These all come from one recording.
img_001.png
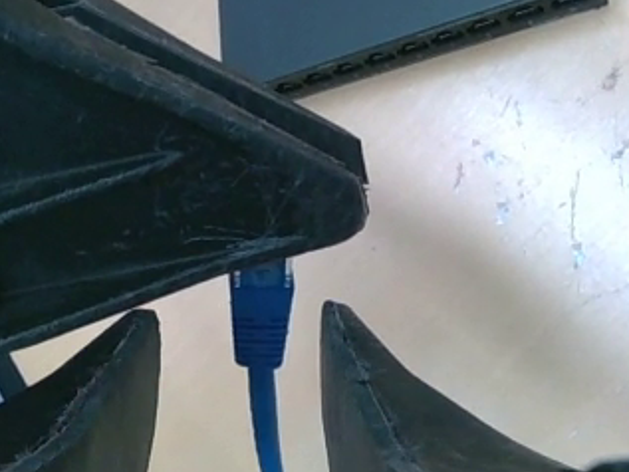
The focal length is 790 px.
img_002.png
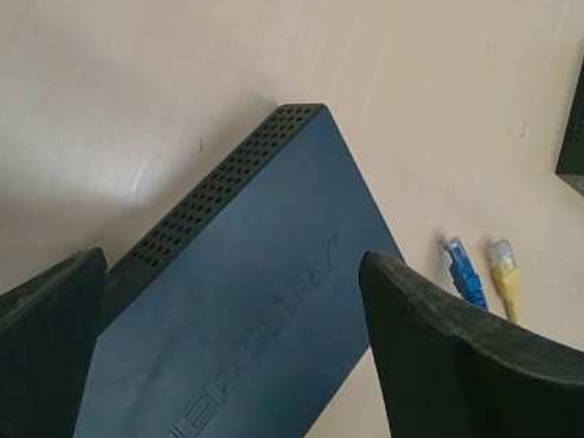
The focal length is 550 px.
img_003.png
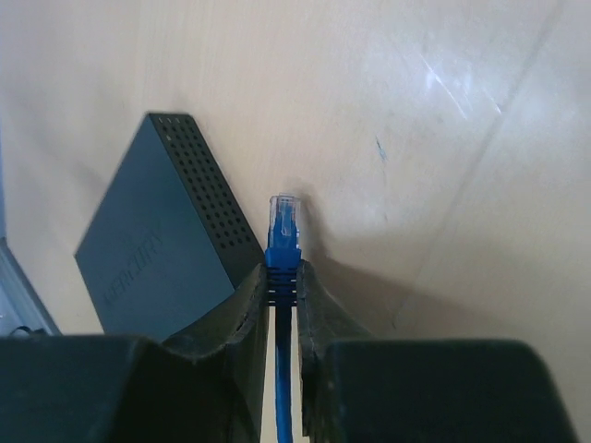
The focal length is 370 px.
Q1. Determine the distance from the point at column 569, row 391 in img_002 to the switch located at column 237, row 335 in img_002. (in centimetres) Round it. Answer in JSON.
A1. {"result_cm": 14}

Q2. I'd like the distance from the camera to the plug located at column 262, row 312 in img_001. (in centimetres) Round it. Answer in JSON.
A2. {"result_cm": 15}

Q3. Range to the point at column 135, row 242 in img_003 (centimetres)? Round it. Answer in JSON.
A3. {"result_cm": 20}

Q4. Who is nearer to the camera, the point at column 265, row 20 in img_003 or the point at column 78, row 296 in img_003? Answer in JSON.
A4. {"result": "point at column 265, row 20 in img_003"}

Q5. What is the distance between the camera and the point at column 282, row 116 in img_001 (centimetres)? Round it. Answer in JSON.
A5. {"result_cm": 15}

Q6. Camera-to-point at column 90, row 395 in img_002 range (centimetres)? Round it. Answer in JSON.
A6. {"result_cm": 16}

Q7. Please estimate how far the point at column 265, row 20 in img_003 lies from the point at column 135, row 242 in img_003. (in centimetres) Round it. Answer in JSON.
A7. {"result_cm": 13}

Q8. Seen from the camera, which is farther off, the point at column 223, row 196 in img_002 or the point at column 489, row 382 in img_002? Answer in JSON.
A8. {"result": "point at column 223, row 196 in img_002"}

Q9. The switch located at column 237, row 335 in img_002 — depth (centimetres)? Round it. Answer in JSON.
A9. {"result_cm": 19}

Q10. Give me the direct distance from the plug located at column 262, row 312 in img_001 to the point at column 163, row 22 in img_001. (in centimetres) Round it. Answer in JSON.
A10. {"result_cm": 29}

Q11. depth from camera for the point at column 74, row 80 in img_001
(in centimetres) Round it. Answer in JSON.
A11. {"result_cm": 13}

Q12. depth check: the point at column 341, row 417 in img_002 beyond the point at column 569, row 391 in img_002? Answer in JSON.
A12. {"result": true}

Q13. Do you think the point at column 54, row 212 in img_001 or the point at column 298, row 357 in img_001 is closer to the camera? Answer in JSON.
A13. {"result": "point at column 54, row 212 in img_001"}

